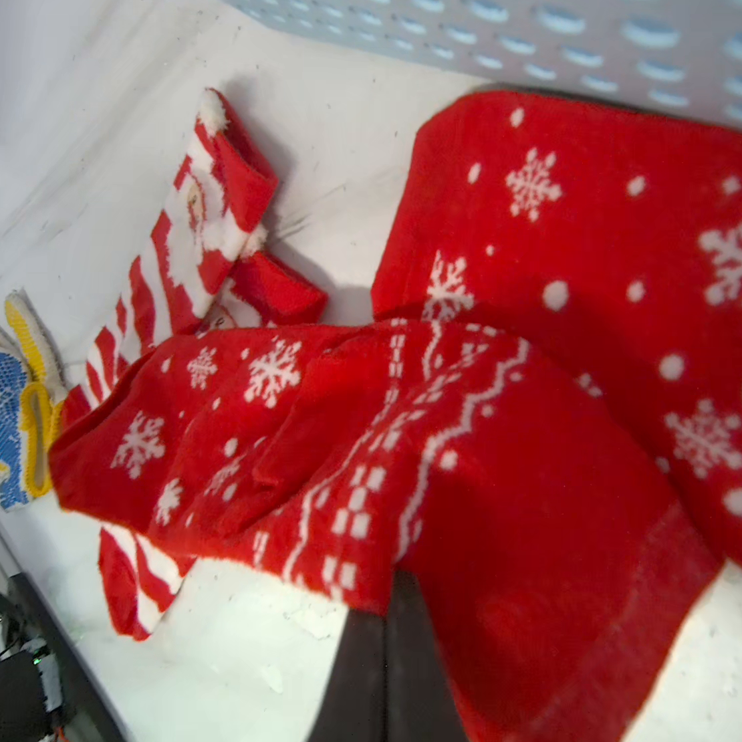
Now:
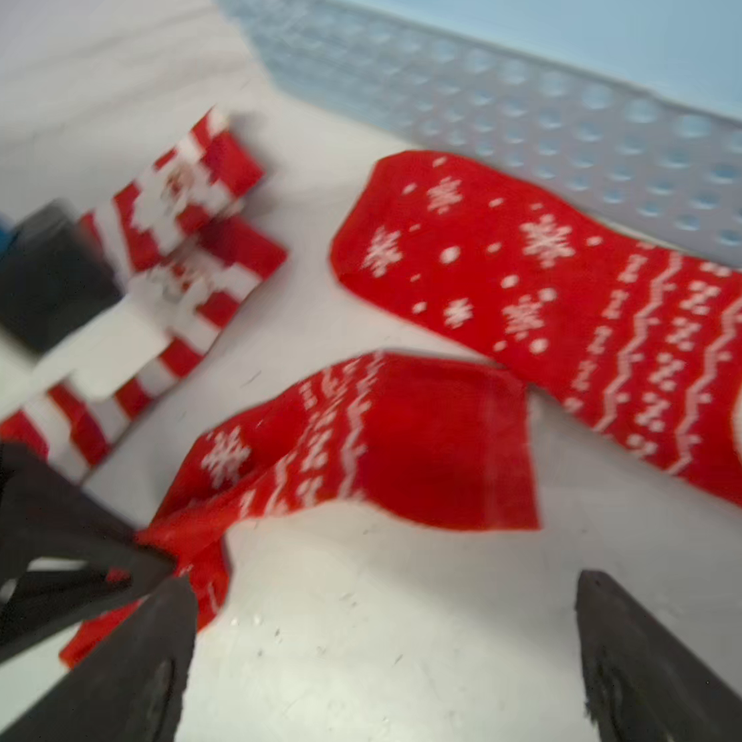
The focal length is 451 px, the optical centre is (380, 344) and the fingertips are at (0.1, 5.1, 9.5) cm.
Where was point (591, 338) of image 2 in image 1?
out of view
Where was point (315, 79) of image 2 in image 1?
[295, 15]
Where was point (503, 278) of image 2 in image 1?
[660, 360]
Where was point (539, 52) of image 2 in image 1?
out of view
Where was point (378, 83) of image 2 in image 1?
[375, 10]
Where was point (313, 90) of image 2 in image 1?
[304, 26]
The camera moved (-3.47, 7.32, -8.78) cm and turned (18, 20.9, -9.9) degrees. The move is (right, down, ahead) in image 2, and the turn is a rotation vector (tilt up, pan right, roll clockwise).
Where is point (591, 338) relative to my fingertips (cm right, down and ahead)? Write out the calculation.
In image 1: out of view, so can't triangulate
Estimated depth ~ 18.7 cm
Right of the camera = (x - centre x) * depth / focal length = (591 - 380) * 18.7 / 451 = 8.7 cm
Down from the camera = (y - centre y) * depth / focal length = (338 - 344) * 18.7 / 451 = -0.2 cm
From the fingertips = (right, down, depth) - fingertips = (8.7, -0.2, 18.7) - (0.1, 5.1, 9.5) = (8.6, -5.3, 9.2) cm
Between the fingers? no
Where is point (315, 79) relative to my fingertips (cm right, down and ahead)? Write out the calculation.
In image 1: (295, 15)
Lens distortion: small
With the camera's turn undone = (295, 15) rotated by (-18, -20.9, 9.9) degrees = (182, 152)
Shift in x = 182 - 315 = -133 px
Pixels from centre = 182 - 380 = -198 px
Depth = (focal length * move right - pixels from centre * move ahead) / shift = (451 * (-3.47) - (-198) * (-8.78)) / (-133) = (-1564.97 - 1738.44) / (-133) = -3303.41 / (-133) = 24.8 cm
Right of the camera ~ -3.6 cm
Down from the camera ~ -13.6 cm
From the fingertips = (right, down, depth) - fingertips = (-3.6, -13.6, 24.8) - (0.1, 5.1, 9.5) = (-3.7, -18.7, 15.3) cm
Between the fingers? no
